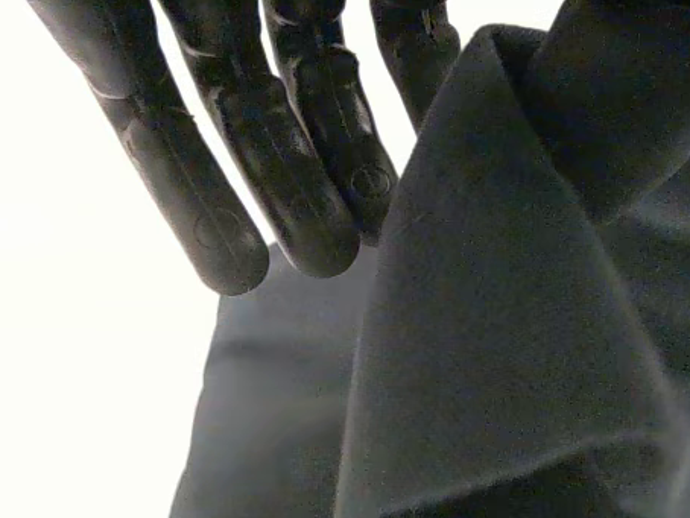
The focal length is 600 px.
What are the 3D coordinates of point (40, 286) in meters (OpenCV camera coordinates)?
(-0.326, 0.030, 0.662)

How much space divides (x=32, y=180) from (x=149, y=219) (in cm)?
12.7

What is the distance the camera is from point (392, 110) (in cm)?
76.8

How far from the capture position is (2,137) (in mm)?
662

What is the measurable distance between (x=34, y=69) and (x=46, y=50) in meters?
0.023

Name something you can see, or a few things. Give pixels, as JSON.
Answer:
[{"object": "shorts", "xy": [509, 412]}]

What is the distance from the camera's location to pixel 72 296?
62.9 centimetres

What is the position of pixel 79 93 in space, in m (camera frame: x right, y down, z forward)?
(-0.283, -0.178, 0.667)

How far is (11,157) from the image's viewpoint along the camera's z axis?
0.671 metres

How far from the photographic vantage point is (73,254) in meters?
0.704

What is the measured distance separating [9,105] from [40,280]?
0.610 ft

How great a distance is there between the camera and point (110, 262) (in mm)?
666

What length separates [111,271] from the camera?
0.647 metres

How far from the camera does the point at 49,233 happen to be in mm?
706
